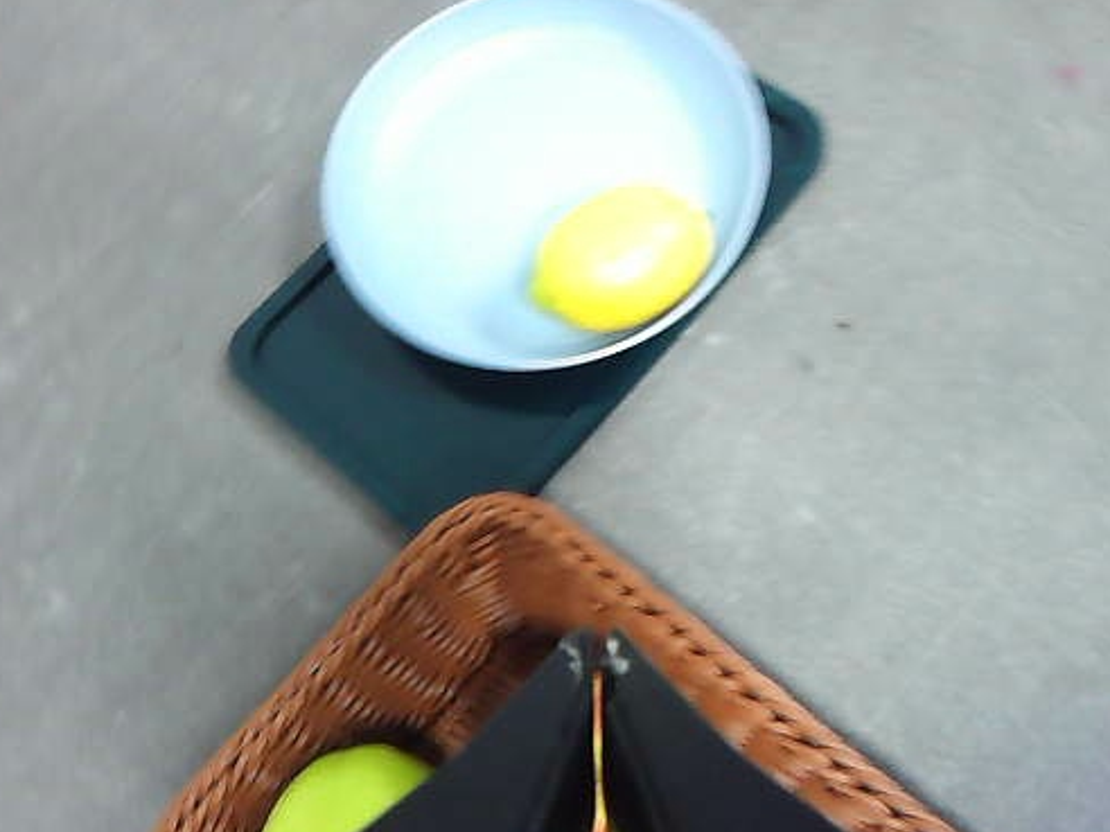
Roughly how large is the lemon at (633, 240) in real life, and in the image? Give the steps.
Physical size ≈ 6.8 cm
Edges: (577, 326), (668, 189)
Size in pixels = √((668 − 577)² + (326 − 189)²) = 164 px
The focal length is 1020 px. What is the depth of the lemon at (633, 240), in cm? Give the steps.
Distance = focal length × physical size ÷ size in pixels = 1020 × 6.8 ÷ 164 = 42.3 cm
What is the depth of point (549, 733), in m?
0.10
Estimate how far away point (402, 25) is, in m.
0.55
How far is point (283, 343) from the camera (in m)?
0.49
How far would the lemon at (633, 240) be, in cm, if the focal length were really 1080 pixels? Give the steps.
Distance = focal length × physical size ÷ size in pixels = 1080 × 6.8 ÷ 164 = 44.8 cm
